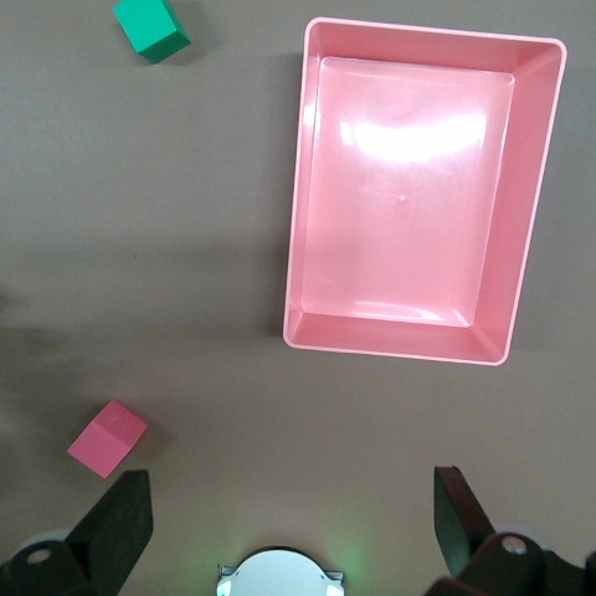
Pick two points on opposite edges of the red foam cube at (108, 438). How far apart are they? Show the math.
Actual span ≈ 5.9 cm
Edges: (90, 423), (125, 453)
Span in pixels = √((125 − 90)² + (453 − 423)²) = 46 px
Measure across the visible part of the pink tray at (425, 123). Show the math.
Actual span ≈ 32.3 cm
Edges: (407, 356), (437, 29)
Span in pixels = √((437 − 407)² + (356 − 29)²) = 328 px
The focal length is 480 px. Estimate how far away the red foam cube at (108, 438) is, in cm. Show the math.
Distance from the camera = focal length × actual span ÷ span in pixels = 480 × 5.9 ÷ 46 = 61.6 cm
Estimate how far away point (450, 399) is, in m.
0.632
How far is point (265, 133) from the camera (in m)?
0.553
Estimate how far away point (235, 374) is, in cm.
63.2
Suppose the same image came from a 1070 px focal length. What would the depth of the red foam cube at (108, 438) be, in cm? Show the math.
Distance from the camera = focal length × actual span ÷ span in pixels = 1070 × 5.9 ÷ 46 = 137.2 cm
